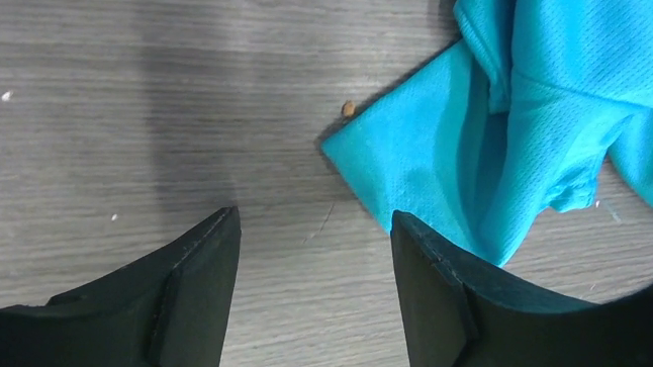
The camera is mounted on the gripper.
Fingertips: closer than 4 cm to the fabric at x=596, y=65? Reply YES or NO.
NO
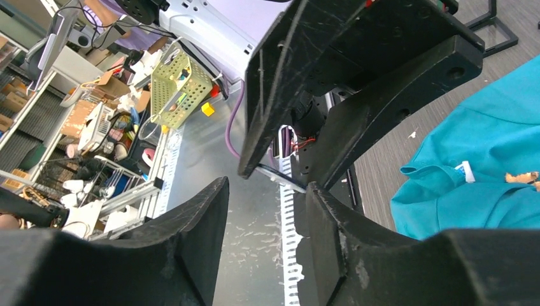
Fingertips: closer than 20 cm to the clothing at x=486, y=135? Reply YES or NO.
NO
